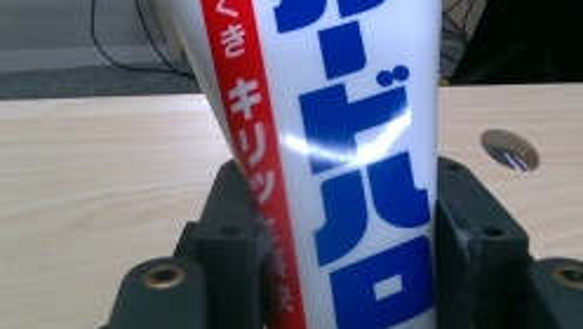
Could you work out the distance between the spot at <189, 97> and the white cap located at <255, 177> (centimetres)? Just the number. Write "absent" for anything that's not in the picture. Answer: absent
Point to the tube, then give the depth in centimetres. Write "absent" for anything that's not in the picture. Answer: <351, 191>, 8.1 centimeters
Compute the norm of the vector from the spot at <287, 217> to the spot at <151, 132>. Report lengths in centimetres. Just the number. Answer: 27.4
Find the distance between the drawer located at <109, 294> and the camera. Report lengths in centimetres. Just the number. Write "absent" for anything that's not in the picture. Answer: absent
